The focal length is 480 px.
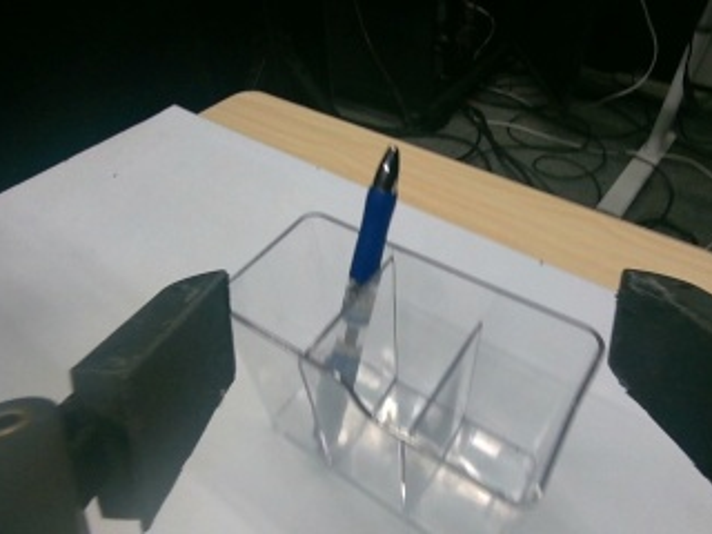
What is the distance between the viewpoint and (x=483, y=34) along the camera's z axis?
5.713ft

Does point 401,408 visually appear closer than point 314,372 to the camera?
No

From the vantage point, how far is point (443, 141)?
155.6 cm

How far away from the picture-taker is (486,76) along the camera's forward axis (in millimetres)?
1771

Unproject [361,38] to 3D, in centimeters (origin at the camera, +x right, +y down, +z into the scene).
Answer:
(1.8, -66.2, 139.7)

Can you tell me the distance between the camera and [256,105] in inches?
21.09

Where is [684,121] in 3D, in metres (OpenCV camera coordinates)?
(1.095, -0.486, 1.553)

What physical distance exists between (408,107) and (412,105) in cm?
1.6

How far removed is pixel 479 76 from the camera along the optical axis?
1.709 metres

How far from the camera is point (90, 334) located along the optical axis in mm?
300

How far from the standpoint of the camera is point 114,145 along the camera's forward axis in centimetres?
45.5

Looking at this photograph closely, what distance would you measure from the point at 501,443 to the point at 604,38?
6.117 feet

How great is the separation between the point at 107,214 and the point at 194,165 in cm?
8.2

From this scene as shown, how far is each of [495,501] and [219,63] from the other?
1379 millimetres

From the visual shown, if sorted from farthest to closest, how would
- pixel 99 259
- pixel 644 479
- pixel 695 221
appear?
pixel 695 221
pixel 99 259
pixel 644 479

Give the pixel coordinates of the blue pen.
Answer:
(372, 228)

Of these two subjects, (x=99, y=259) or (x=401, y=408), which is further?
(x=99, y=259)

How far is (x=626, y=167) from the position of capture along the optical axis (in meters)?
1.372
